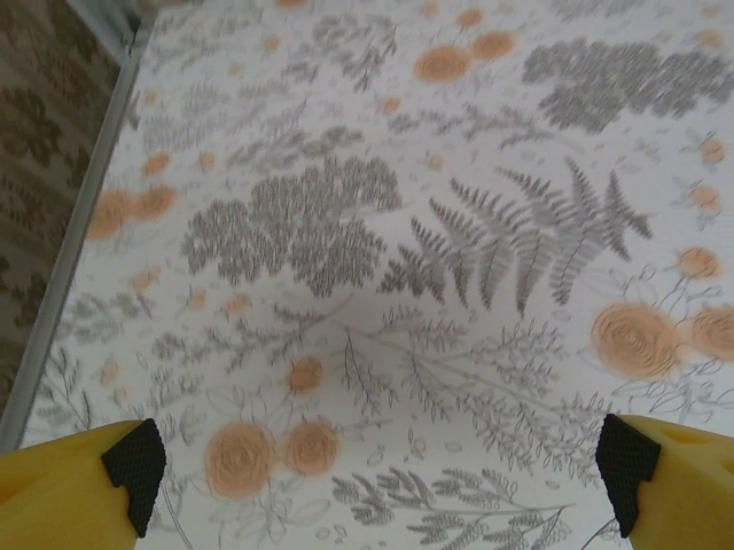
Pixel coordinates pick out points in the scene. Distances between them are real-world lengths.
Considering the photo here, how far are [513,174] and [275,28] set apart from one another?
267mm

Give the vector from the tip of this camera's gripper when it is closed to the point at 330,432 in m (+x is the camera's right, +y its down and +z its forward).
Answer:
(-0.023, 0.049, 0.142)

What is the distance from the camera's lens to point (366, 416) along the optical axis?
0.773 ft

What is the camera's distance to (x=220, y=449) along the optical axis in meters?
0.243

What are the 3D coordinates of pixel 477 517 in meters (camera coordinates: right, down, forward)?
(0.049, 0.112, 0.206)

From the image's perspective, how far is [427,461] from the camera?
0.220 meters

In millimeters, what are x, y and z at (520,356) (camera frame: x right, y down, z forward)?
(78, 43, 234)

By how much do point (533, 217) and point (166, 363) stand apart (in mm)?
240

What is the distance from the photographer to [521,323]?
24.1 cm

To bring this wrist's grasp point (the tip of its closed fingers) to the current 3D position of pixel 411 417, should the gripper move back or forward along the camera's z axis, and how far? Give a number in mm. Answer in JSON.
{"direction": "forward", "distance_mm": 137}

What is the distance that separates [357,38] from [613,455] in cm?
37.4

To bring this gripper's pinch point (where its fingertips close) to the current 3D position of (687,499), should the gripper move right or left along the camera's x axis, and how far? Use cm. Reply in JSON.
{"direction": "right", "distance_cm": 4.8}

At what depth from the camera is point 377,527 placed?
212 mm

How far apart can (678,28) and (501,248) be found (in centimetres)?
21.5

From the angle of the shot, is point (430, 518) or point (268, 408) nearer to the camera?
point (430, 518)

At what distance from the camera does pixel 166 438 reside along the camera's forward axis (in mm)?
252

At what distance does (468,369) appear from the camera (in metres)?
0.236

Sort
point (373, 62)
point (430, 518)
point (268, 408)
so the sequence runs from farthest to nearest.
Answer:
point (373, 62) > point (268, 408) > point (430, 518)

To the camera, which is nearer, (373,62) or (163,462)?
(163,462)

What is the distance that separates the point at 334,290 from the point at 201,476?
0.125 metres

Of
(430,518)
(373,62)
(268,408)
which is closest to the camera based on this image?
(430,518)

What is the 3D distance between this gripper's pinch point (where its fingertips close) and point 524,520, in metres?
0.149

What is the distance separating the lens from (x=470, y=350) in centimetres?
24.0

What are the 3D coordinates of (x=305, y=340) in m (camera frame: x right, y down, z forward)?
(-0.038, 0.038, 0.262)

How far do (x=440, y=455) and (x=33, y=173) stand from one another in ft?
1.349

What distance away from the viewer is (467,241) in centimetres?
26.9

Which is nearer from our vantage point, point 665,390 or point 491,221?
point 665,390
